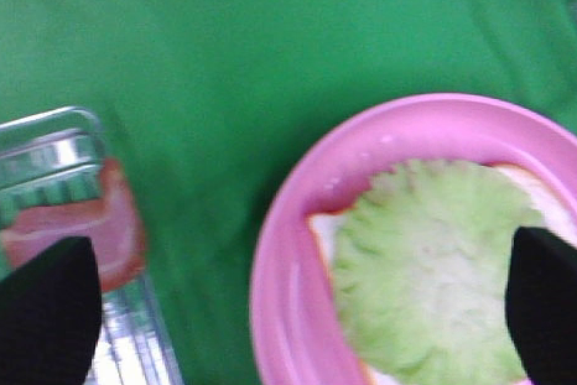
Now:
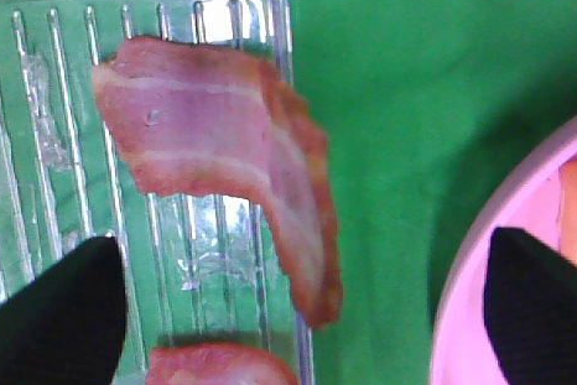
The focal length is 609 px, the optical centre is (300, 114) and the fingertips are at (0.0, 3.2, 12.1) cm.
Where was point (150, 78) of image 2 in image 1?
[39, 231]
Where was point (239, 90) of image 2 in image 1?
[98, 222]
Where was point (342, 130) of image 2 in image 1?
[169, 236]
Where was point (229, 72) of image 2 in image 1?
[90, 213]
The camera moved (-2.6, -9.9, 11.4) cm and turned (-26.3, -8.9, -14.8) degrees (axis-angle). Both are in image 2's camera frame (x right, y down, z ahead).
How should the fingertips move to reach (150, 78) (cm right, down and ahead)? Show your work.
Match in image 1: (39, 231)
Lens distortion: small
Corrected for the turn = (39, 231) rotated by (26.3, 8.9, 14.8) degrees = (153, -109)
Parallax in y = -109 - 78 = -187 px
Pixels from centre = -109 - 114 = -223 px
Depth = (focal length * move down - pixels from centre * move ahead) / parallax = (609 * (-9.9) - (-223) * 11.4) / (-187) = (-6029.1 - (-2542.2)) / (-187) = -3486.9 / (-187) = 18.6 cm
Right of the camera = (x - centre x) * depth / focal length = (150 - 300) * 18.6 / 609 = -4.6 cm
Down from the camera = (y - centre y) * depth / focal length = (78 - 114) * 18.6 / 609 = -1.1 cm
From the fingertips = (right, down, depth) - fingertips = (-4.6, -1.1, 18.6) - (0.0, 3.2, 12.1) = (-4.6, -4.3, 6.5) cm
Is that point where the fingertips would close? no
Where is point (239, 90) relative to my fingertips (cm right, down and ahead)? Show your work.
Match in image 1: (98, 222)
Lens distortion: small
Corrected for the turn = (98, 222) rotated by (26.3, 8.9, 14.8) degrees = (209, -104)
Parallax in y = -104 - 90 = -194 px
Pixels from centre = -104 - 114 = -218 px
Depth = (focal length * move down - pixels from centre * move ahead) / parallax = (609 * (-9.9) - (-218) * 11.4) / (-194) = (-6029.1 - (-2485.2)) / (-194) = -3543.9 / (-194) = 18.3 cm
Right of the camera = (x - centre x) * depth / focal length = (239 - 300) * 18.3 / 609 = -1.8 cm
Down from the camera = (y - centre y) * depth / focal length = (90 - 114) * 18.3 / 609 = -0.7 cm
From the fingertips = (right, down, depth) - fingertips = (-1.8, -0.7, 18.3) - (0.0, 3.2, 12.1) = (-1.8, -3.9, 6.2) cm
Is that point where the fingertips would close? no
